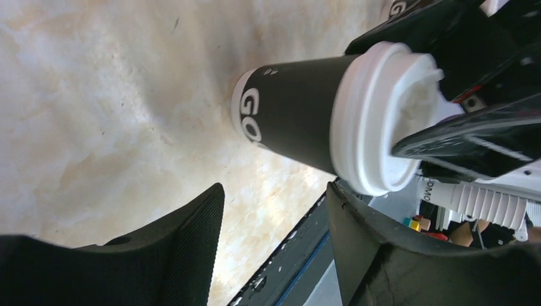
So is the cup at 325,111 left of the fingers, or right of them? right
Measure the sideways offset of the white lid at 386,101 from the jaws. Just about 2.1 in to the right.
gripper pushed 0.7 in where it points... still short of the cup at 325,111? Reply YES or NO. YES.
